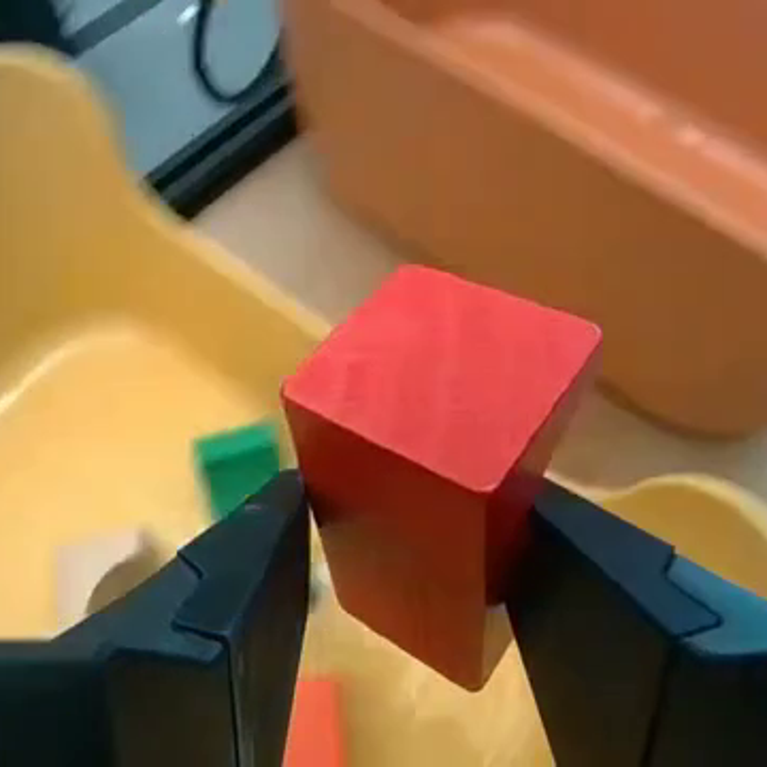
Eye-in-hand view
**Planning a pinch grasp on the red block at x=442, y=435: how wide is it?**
around 3.0 centimetres

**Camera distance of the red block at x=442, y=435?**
around 7.4 centimetres

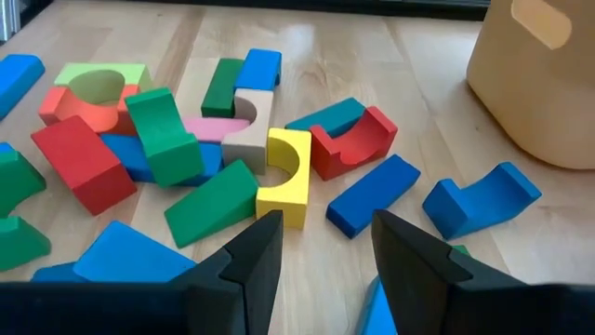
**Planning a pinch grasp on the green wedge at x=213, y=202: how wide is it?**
around 3.2 centimetres

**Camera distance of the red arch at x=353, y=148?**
around 23.1 centimetres

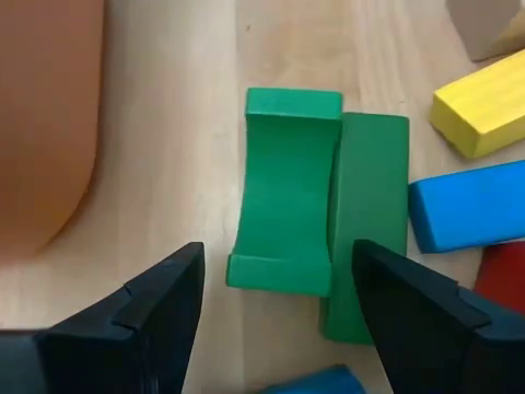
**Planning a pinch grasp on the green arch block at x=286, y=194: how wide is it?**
around 2.7 centimetres

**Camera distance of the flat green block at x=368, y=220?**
around 11.2 centimetres

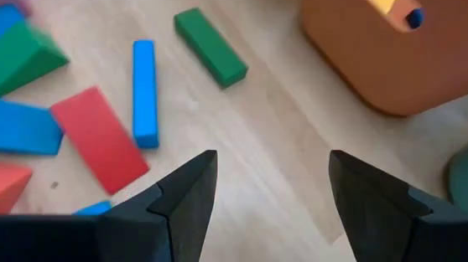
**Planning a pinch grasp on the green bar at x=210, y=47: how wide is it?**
around 2.6 centimetres

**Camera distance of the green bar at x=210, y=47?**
around 21.9 centimetres

